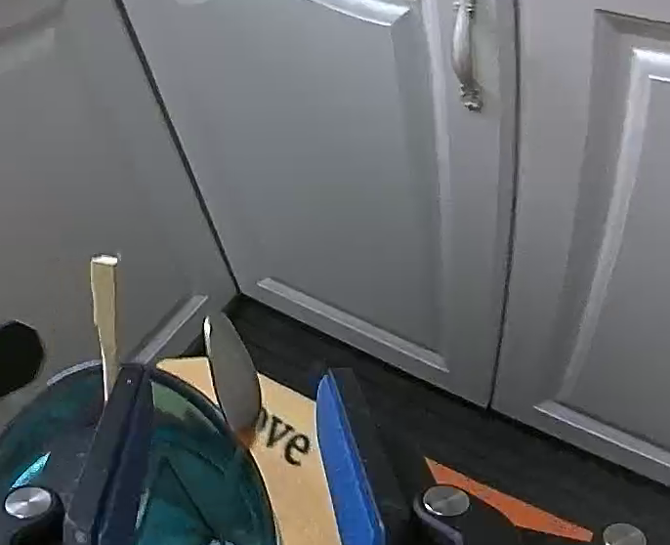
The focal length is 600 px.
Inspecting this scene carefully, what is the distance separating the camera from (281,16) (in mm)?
501

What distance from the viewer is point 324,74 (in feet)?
1.733

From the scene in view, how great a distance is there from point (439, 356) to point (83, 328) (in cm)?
47.0

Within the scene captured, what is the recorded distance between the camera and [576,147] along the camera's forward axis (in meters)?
0.435

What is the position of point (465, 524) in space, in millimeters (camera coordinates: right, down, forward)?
(19, 35, 78)

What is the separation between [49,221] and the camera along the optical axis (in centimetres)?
63.9

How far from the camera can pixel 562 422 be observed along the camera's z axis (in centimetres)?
70.6

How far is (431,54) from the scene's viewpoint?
448 mm

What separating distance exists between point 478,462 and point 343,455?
75.0cm

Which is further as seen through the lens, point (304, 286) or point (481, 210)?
point (304, 286)

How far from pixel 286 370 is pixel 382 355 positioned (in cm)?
17.1

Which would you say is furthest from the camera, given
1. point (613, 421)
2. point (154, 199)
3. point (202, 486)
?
point (154, 199)

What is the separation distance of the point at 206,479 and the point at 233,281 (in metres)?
0.785

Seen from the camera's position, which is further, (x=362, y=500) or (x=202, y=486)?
(x=202, y=486)

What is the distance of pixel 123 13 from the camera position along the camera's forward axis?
0.617m

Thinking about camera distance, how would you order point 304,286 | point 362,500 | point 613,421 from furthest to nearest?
point 304,286 → point 613,421 → point 362,500

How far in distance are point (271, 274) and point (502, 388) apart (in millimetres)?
375

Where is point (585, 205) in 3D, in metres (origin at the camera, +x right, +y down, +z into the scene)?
(0.209, -0.051, 0.467)

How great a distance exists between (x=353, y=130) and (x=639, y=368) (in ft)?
1.247

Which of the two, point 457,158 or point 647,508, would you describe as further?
point 647,508

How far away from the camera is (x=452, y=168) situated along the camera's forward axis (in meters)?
0.525

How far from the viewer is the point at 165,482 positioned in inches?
8.48

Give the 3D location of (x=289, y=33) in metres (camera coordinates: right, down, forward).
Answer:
(-0.036, -0.214, 0.513)
